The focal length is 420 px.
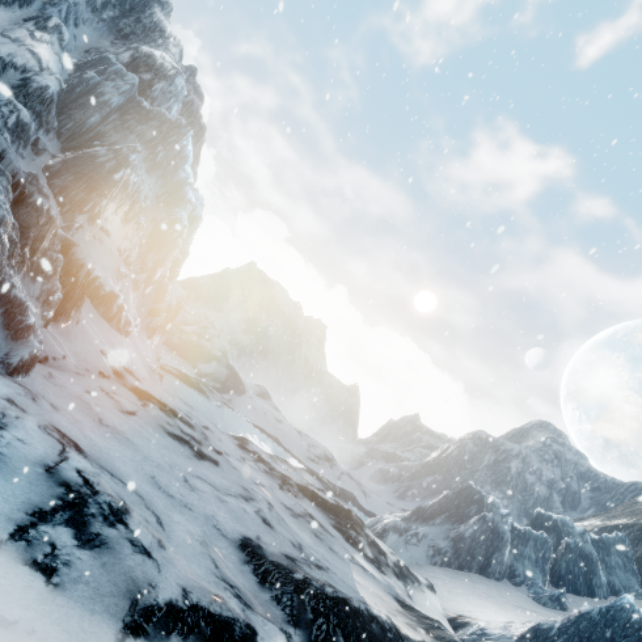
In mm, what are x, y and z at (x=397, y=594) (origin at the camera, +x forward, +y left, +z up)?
(16863, -2905, -10532)

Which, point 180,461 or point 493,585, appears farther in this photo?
point 493,585

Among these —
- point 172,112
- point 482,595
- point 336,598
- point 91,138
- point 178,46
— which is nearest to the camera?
point 336,598

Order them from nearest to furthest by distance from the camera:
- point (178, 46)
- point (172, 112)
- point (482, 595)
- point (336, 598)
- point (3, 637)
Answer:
point (3, 637) < point (336, 598) < point (482, 595) < point (172, 112) < point (178, 46)

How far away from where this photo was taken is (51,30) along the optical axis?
22337 millimetres

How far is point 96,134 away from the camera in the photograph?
23863mm

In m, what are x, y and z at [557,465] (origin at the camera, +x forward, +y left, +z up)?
(78.68, -42.18, -25.79)

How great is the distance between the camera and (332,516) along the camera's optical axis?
21022 millimetres

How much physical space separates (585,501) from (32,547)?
8891 cm

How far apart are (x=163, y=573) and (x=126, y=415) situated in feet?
25.3

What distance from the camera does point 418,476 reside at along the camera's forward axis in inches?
3064

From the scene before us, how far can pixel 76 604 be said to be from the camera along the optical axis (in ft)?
17.5

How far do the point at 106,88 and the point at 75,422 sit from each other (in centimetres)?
2250

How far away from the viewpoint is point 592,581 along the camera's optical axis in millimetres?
31518

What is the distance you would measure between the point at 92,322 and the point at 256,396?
138ft

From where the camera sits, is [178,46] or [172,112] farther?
[178,46]

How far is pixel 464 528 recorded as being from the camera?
30485 mm

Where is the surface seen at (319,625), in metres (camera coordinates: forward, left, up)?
(8.99, 0.07, -6.31)

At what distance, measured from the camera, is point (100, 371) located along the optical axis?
1565cm

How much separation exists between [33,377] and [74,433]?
2.74 m

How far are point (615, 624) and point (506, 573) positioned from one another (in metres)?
11.3

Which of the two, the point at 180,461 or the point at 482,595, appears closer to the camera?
the point at 180,461

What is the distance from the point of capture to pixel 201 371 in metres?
54.9
